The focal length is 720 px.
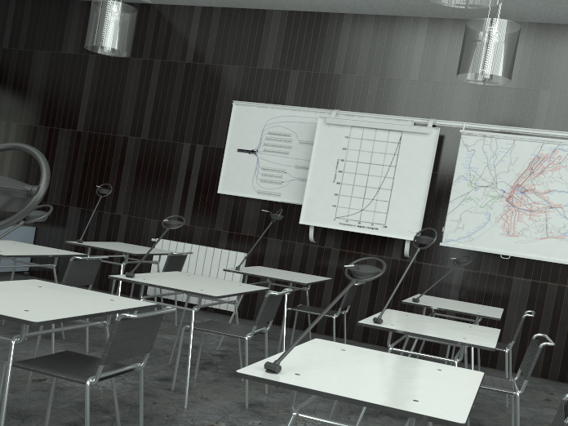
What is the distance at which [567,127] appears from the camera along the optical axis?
667 centimetres

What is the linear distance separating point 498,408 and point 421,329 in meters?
1.73

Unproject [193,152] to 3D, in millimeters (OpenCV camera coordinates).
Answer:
(-986, -657, 7849)

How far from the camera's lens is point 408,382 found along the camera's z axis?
7.98ft

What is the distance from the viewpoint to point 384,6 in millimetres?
7194

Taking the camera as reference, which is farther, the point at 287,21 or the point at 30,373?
the point at 287,21

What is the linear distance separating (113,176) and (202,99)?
135 cm

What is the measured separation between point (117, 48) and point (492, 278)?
3.93 meters

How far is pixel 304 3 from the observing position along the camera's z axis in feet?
24.5

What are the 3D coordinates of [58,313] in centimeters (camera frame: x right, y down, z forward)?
(-86, 38, 274)

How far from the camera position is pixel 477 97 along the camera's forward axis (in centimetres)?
695

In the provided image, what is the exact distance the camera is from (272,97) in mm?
7611

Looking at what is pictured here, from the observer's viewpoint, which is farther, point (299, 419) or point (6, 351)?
point (6, 351)

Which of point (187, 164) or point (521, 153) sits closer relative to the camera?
point (521, 153)

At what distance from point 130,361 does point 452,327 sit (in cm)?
220

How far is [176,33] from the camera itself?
804 cm

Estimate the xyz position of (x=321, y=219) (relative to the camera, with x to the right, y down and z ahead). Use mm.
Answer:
(364, 61, 7115)

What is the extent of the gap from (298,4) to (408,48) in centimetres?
124

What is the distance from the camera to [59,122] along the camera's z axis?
842cm

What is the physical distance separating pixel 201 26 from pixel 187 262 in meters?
2.57

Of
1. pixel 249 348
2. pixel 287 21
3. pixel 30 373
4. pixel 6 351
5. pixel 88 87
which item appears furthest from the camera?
pixel 88 87

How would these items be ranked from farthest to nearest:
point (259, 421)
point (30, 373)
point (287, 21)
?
point (287, 21), point (259, 421), point (30, 373)

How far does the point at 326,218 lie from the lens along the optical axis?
23.3 feet
